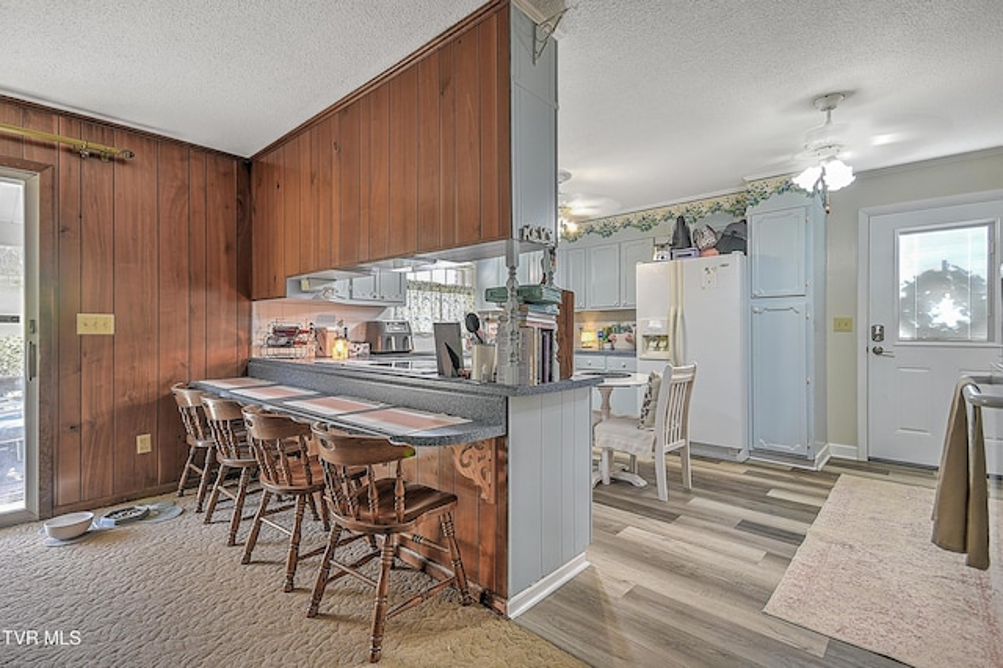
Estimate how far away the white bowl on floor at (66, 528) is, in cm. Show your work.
Edges: (44, 530), (94, 518)
Actual size ≈ 27.7 cm
Apparent size = √((94 - 44)² + (530 - 518)²) = 51 px
Focal length ≈ 490 px
Depth = focal length × actual size / apparent size = 490 × 27.7 / 51 = 266.1 cm
